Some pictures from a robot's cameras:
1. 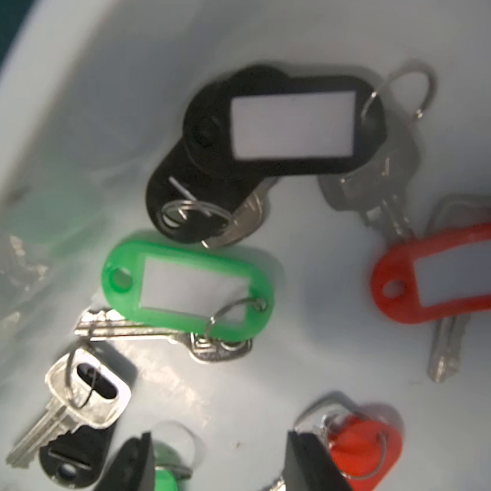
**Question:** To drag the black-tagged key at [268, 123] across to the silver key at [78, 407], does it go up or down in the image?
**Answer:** down

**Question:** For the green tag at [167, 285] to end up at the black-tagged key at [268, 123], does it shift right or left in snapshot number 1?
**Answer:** right

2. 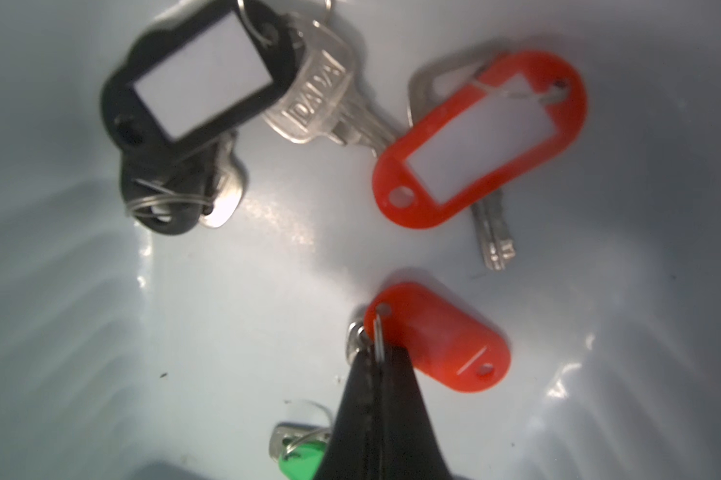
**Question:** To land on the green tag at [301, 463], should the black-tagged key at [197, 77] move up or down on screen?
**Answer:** down

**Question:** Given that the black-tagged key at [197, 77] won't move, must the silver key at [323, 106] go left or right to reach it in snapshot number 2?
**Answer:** left

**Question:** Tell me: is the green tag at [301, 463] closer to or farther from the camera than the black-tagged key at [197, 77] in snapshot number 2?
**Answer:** farther

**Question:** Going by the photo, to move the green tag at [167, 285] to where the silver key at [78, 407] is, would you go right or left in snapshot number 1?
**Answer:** left

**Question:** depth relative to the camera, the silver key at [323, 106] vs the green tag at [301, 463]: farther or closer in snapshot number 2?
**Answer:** closer

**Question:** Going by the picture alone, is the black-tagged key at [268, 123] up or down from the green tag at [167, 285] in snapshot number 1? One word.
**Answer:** up

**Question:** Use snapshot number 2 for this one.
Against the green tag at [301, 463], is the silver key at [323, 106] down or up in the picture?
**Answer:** up

